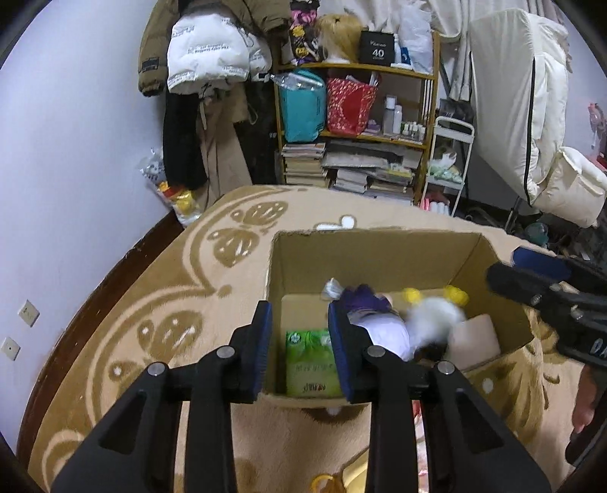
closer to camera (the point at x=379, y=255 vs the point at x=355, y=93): point at x=379, y=255
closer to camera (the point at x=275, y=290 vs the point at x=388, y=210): point at x=275, y=290
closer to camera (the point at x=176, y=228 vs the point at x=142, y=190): point at x=142, y=190
